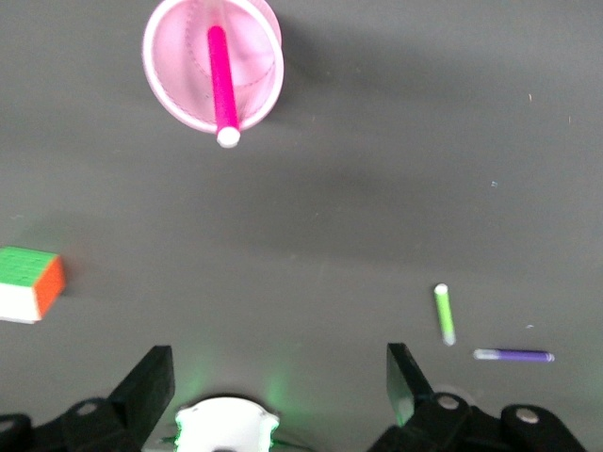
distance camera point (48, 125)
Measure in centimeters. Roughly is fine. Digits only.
35

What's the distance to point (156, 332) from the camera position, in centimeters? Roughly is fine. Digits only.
55

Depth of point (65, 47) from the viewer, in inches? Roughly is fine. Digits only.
12

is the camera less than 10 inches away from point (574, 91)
No

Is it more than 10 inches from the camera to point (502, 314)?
Yes

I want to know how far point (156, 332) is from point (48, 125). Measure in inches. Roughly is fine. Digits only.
13

